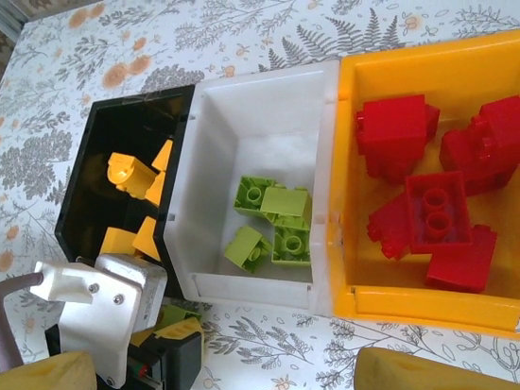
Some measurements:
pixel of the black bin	(x=118, y=127)
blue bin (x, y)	Can't see any blue bin.
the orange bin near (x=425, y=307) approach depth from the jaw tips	113 mm.
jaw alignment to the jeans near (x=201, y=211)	Not in this picture.
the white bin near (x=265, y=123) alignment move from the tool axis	Right 42 mm; up 14 mm.
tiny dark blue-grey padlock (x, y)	No tiny dark blue-grey padlock in view.
